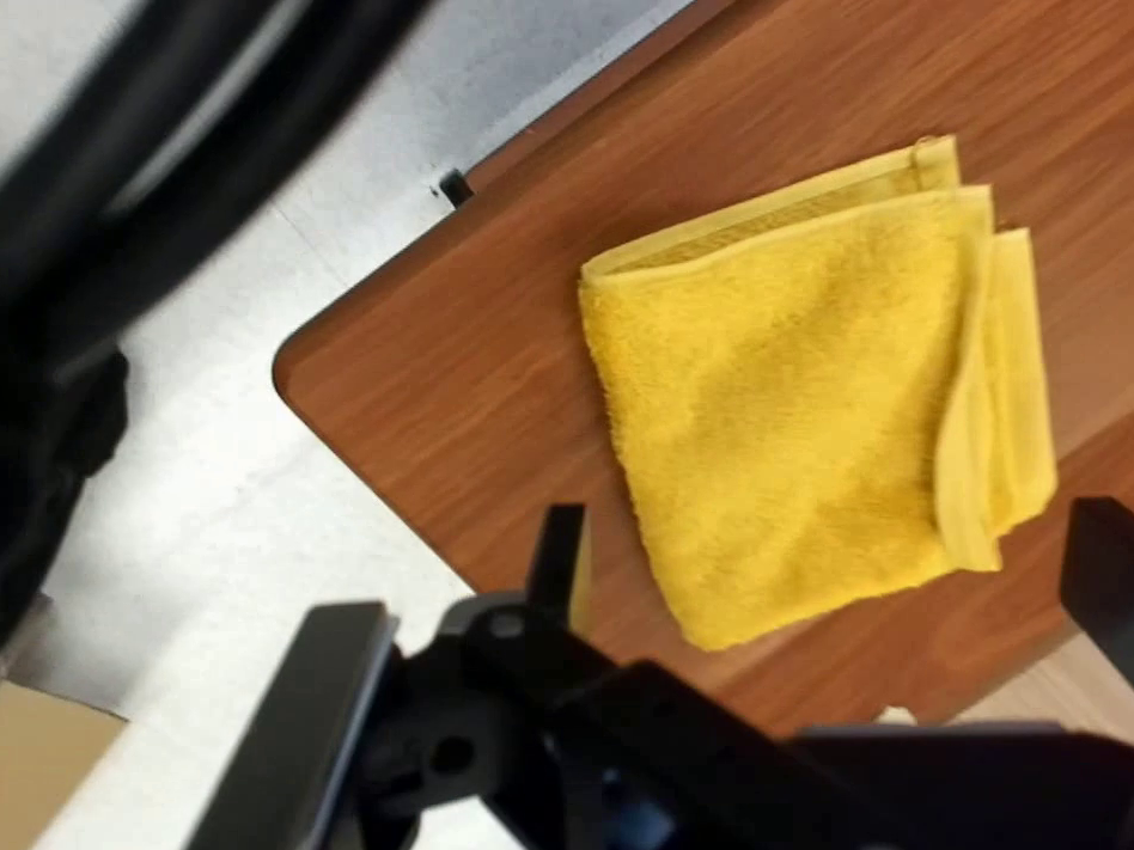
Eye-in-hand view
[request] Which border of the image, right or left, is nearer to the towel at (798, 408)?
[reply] right
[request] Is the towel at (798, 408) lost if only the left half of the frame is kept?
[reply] yes
